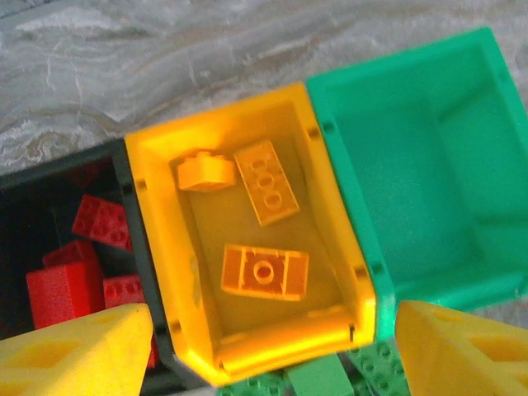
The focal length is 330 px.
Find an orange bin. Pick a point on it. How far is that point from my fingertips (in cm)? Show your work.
Where the fingertips would meet: pixel (272, 320), depth ~ 9.3 cm
Orange bin: pixel (161, 273), depth ~ 19.5 cm
Ahead = object depth - fingertip depth = 19.5 - 9.3 = 10.2 cm
Right of the fingertips ~ -6.6 cm
Down from the fingertips ~ 1.0 cm
Total distance = sqrt(ahead**2 + right**2 + down**2) = sqrt(10.2**2 + (-6.6)**2 + 1.0**2) = 12.2 cm
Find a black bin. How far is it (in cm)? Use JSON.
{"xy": [49, 239], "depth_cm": 27.0}
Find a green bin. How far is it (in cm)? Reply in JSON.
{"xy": [421, 173], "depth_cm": 26.7}
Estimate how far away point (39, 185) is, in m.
0.22
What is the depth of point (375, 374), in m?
0.24
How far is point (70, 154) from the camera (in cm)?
20.9
